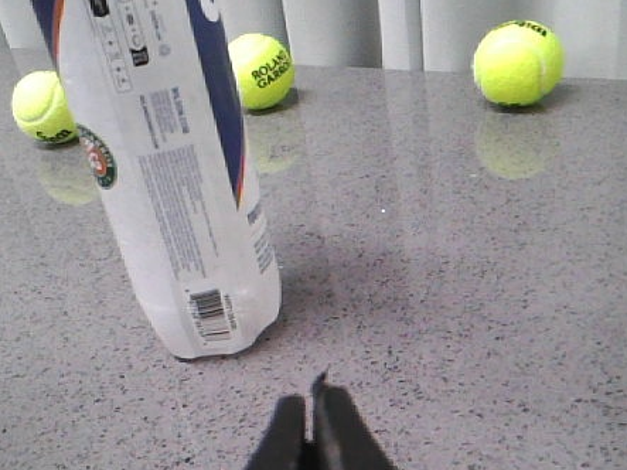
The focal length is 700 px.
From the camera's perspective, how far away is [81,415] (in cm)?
32.9

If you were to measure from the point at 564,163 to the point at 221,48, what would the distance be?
0.286m

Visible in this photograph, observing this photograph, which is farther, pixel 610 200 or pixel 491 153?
pixel 491 153

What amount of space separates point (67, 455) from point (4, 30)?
88.3cm

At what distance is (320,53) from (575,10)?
0.258 meters

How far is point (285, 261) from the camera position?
423mm

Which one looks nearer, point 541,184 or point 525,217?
point 525,217

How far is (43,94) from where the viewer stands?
61.9 cm

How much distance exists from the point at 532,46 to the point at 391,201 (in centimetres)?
17.3

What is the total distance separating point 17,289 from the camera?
440mm

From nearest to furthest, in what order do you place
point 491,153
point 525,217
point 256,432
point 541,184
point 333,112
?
point 256,432
point 525,217
point 541,184
point 491,153
point 333,112

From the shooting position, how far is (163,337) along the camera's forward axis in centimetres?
34.4

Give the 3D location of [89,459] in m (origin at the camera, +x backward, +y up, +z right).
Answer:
(-0.305, -0.099, -0.099)

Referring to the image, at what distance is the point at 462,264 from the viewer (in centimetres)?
39.5

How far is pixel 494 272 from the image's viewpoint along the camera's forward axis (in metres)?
0.382

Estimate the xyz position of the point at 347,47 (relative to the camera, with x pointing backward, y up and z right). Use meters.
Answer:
(-0.729, 0.194, 0.035)

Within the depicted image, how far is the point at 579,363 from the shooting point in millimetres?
314

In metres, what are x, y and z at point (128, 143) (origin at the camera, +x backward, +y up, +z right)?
(-0.280, 0.037, -0.074)

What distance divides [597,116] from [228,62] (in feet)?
1.155

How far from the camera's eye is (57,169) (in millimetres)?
606

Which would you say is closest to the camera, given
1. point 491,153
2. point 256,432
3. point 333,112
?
point 256,432

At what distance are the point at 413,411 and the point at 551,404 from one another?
0.057m

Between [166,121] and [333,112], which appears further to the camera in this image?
[333,112]
